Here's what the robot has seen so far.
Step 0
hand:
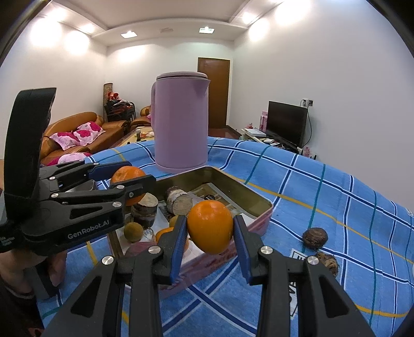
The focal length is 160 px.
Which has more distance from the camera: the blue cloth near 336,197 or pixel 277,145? pixel 277,145
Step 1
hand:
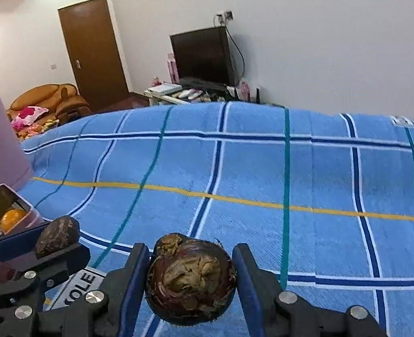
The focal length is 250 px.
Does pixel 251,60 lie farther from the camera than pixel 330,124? yes
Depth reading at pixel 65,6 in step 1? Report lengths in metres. approx. 3.00 metres
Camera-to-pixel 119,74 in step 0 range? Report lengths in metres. approx. 3.10 metres
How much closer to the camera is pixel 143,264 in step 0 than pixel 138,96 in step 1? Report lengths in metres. 3.89 metres
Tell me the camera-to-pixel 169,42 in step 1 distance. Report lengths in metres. approx. 2.38 metres
